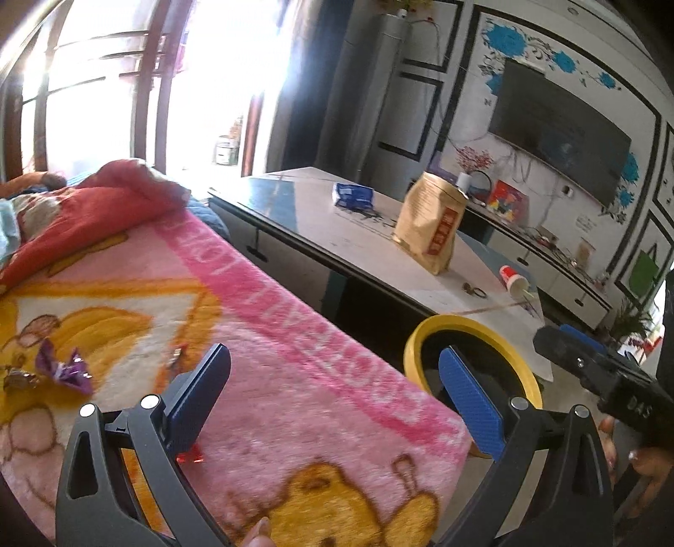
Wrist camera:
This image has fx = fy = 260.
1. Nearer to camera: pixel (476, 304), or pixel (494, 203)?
Pixel (476, 304) is closer to the camera.
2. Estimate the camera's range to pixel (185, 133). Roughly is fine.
Approximately 1.8 metres.
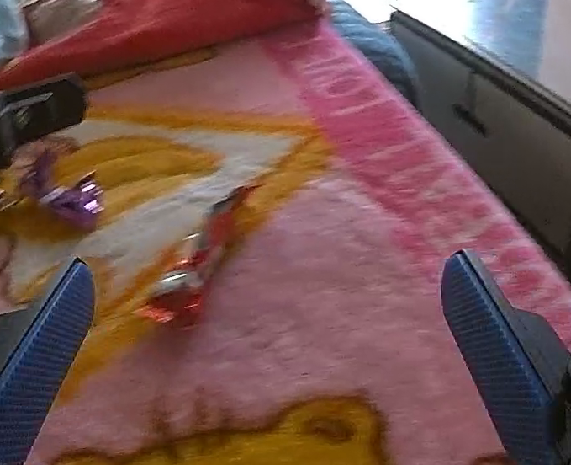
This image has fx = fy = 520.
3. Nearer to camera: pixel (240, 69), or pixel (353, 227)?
Pixel (353, 227) is closer to the camera.
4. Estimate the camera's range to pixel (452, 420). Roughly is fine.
Approximately 0.2 metres.
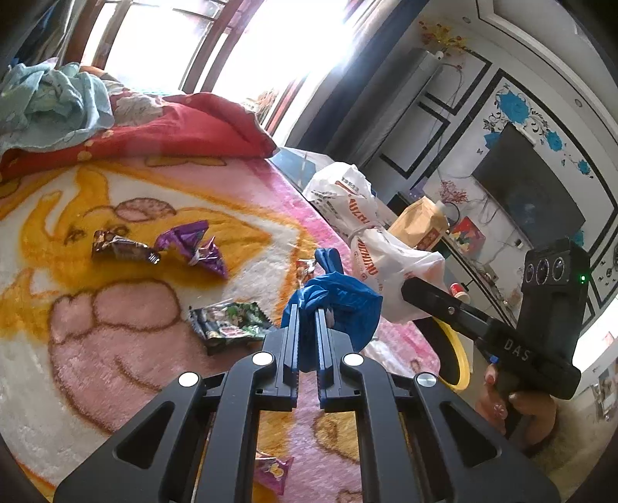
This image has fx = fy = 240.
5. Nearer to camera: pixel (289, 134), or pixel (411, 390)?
Pixel (411, 390) is closer to the camera.
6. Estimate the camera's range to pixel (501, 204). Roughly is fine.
Approximately 1.6 metres.
